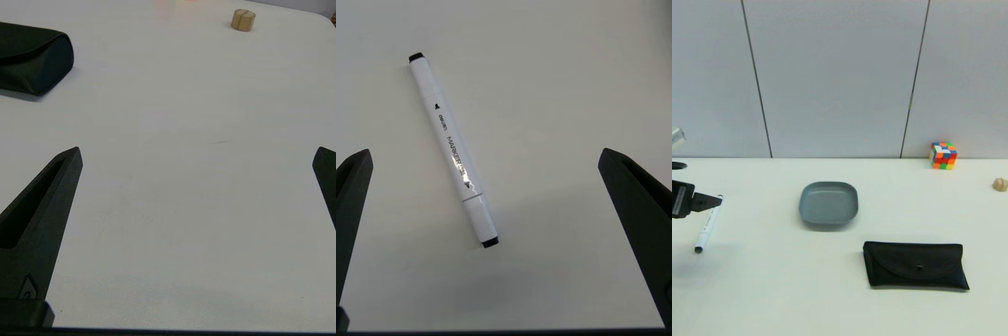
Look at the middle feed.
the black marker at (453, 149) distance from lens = 21.7 centimetres
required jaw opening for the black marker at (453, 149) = 1.7 centimetres
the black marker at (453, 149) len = 15.3 centimetres
